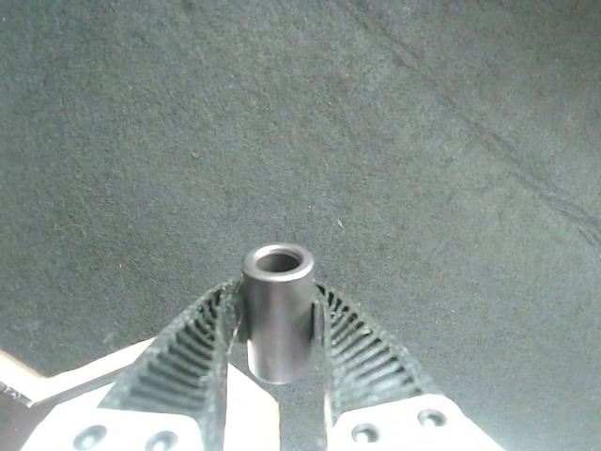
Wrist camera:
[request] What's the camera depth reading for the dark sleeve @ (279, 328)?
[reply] About 11.9 centimetres.
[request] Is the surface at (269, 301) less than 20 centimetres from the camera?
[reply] Yes.
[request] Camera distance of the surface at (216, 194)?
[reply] About 23.6 centimetres.
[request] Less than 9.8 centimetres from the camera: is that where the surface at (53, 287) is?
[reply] No.
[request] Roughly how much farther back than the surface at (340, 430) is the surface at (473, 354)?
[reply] About 19.6 centimetres.
